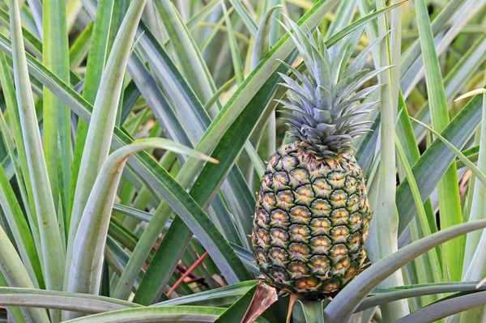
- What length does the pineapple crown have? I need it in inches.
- It's about 5.5 in long.
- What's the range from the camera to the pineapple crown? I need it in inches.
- Looks like 31.7 in.
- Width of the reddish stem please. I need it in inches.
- Around 0.2 in across.
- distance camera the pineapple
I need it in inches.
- Around 32.0 in.
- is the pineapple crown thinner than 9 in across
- Yes.
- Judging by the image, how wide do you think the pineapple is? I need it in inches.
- About 4.2 in across.
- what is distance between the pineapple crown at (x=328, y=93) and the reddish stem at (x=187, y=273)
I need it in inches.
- Just about 14.9 in.
